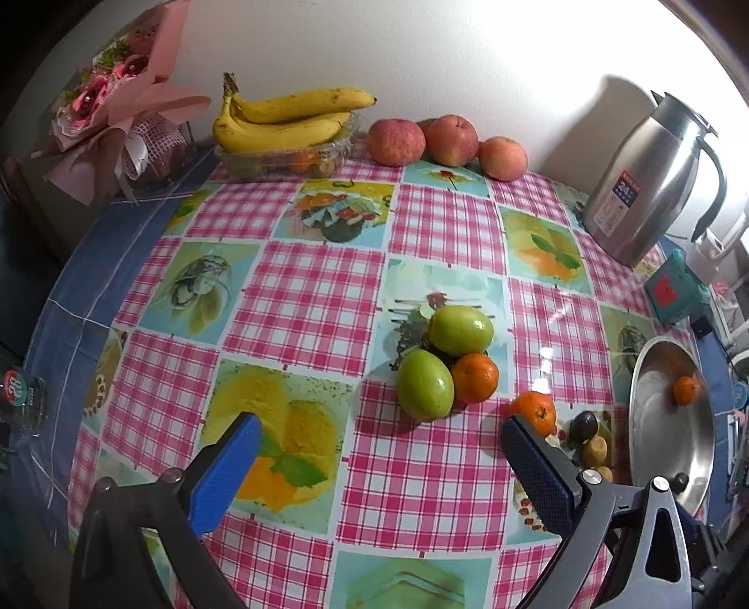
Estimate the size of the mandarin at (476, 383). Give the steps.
True span ~ 3.5 cm
Edge pixels: (471, 353), (480, 402)
Apparent span = sqrt((480 - 471)**2 + (402 - 353)**2) = 50 px
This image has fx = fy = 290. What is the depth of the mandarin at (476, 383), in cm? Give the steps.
Depth = focal length * true span / apparent span = 290 * 3.5 / 50 = 20.3 cm
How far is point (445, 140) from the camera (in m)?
0.320
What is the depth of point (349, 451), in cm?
19.1
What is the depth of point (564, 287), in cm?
26.7
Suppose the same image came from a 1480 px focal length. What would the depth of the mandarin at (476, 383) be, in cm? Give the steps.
Depth = focal length * true span / apparent span = 1480 * 3.5 / 50 = 103.6 cm
